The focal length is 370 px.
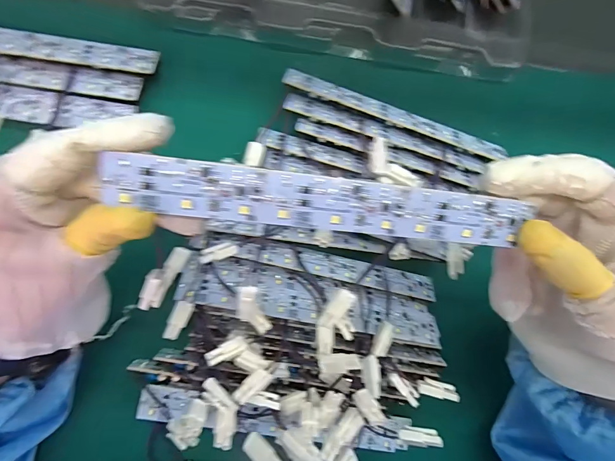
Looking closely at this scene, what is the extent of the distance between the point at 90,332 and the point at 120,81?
186mm

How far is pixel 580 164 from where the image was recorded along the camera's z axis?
16.8cm

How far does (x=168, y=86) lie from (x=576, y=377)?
345 millimetres

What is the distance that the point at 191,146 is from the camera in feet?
1.065

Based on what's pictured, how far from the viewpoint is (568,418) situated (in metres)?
0.211

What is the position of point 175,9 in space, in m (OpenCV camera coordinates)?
(-0.098, -0.164, 0.277)

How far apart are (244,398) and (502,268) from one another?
16.3 cm

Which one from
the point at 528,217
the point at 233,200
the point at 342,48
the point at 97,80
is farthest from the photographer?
the point at 342,48

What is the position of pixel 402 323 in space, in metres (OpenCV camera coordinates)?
(0.071, 0.070, 0.281)

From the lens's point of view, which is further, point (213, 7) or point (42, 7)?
point (42, 7)

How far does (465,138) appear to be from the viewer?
309 millimetres

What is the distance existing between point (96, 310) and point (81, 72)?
0.182 meters

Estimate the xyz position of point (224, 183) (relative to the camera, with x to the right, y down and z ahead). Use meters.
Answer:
(-0.034, -0.019, 0.154)

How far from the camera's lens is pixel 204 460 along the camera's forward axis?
0.966 ft

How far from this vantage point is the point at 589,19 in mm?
359

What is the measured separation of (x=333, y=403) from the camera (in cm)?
22.6

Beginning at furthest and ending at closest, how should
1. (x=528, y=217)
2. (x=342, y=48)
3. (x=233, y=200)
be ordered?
(x=342, y=48)
(x=528, y=217)
(x=233, y=200)

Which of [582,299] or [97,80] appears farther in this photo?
[97,80]

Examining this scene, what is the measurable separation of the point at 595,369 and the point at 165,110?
33.7cm

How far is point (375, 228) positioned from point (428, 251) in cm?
13.6

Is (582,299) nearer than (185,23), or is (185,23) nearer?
(582,299)

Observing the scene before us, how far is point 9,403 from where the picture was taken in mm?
199

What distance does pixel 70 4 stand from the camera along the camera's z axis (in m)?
0.760
